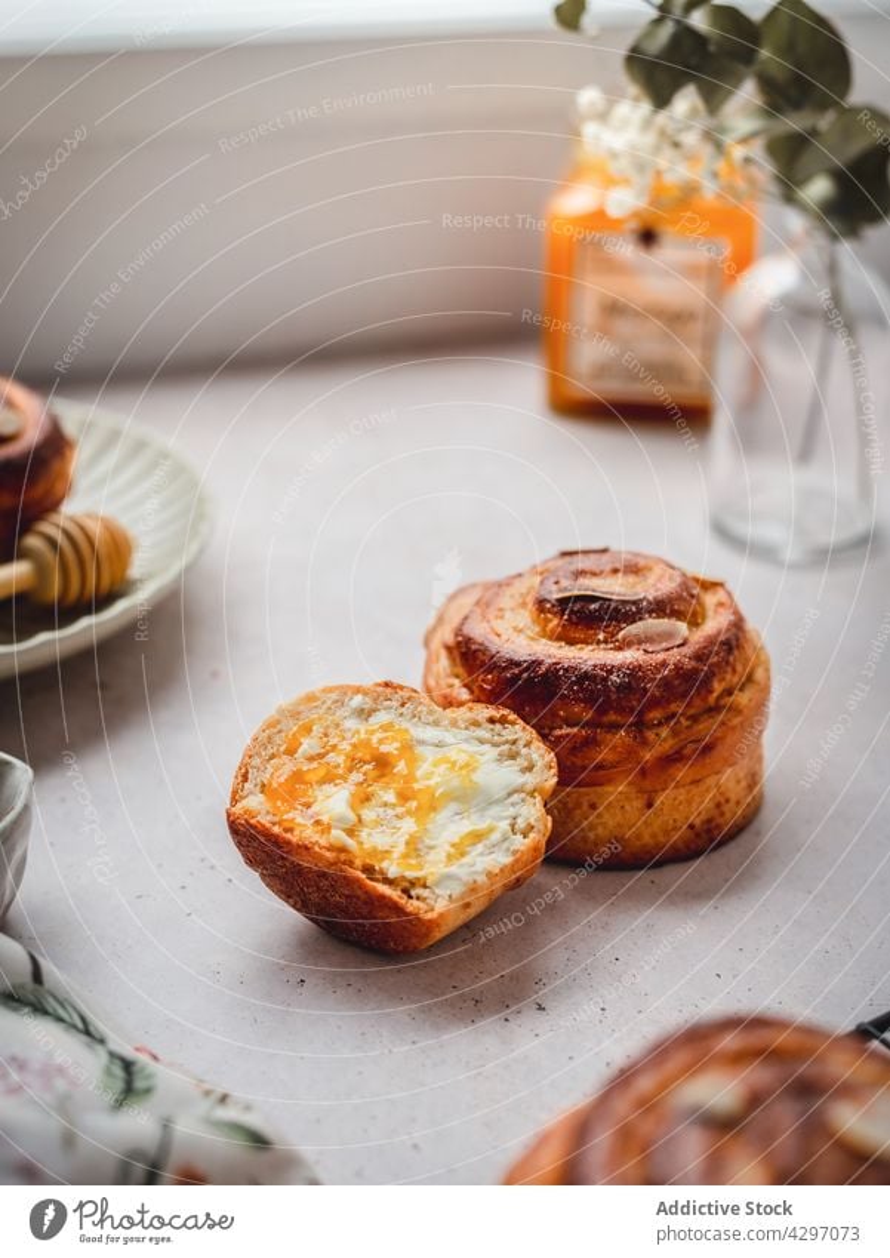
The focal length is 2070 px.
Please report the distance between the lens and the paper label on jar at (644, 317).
about 770 millimetres
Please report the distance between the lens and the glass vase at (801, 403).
about 741 millimetres
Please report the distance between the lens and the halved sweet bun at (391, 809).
about 526 millimetres
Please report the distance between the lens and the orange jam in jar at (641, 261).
about 758 millimetres
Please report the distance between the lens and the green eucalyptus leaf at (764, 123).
about 669 millimetres
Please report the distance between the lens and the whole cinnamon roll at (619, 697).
about 547 millimetres
